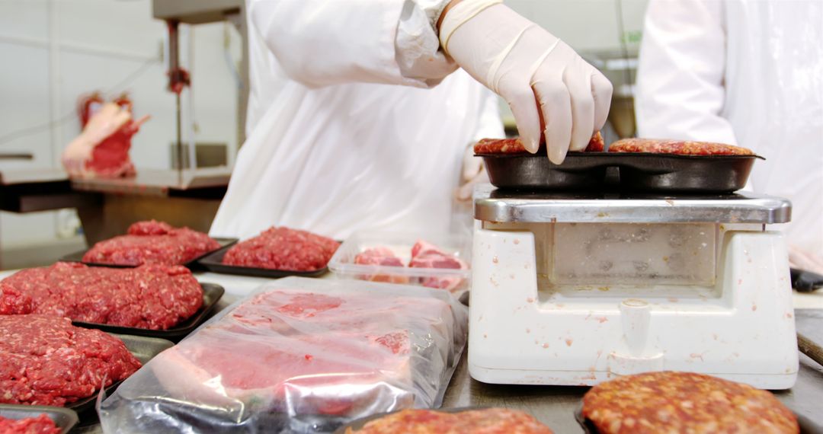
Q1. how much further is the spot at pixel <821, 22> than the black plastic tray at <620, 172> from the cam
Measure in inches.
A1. 23.7 inches

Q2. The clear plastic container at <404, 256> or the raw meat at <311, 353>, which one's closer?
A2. the raw meat

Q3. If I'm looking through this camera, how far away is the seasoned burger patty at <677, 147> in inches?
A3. 25.3 inches

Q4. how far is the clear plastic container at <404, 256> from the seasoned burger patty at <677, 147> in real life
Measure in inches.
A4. 17.5 inches

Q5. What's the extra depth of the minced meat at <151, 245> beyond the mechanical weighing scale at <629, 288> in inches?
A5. 17.2 inches

